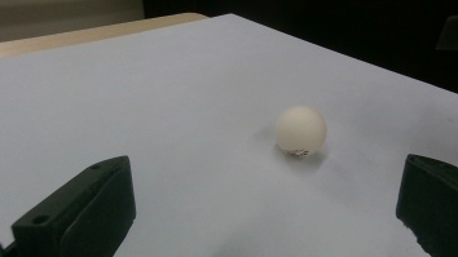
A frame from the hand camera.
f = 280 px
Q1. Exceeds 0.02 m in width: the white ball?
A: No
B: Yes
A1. B

